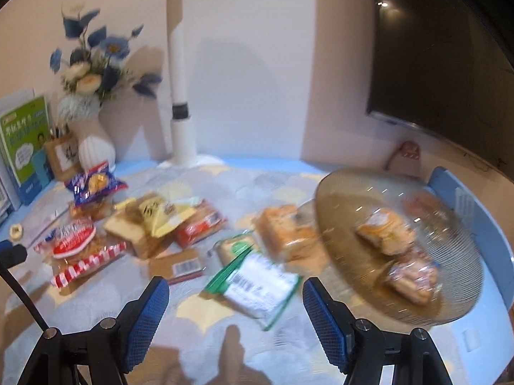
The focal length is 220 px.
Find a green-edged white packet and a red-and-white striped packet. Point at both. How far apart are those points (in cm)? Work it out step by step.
Green-edged white packet: at (257, 285), depth ≈ 21.0 cm
Red-and-white striped packet: at (97, 259), depth ≈ 22.5 cm
Offset in the image plane ≈ 18.6 cm
Depth offset = 22.5 − 21.0 = 1.5 cm
Distance = √(offset in the image plane² + depth offset²) = √(18.6² + 1.5²) = 18.7 cm
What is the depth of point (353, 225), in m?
0.29
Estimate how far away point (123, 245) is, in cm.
24.9
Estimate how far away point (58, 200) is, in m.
0.37
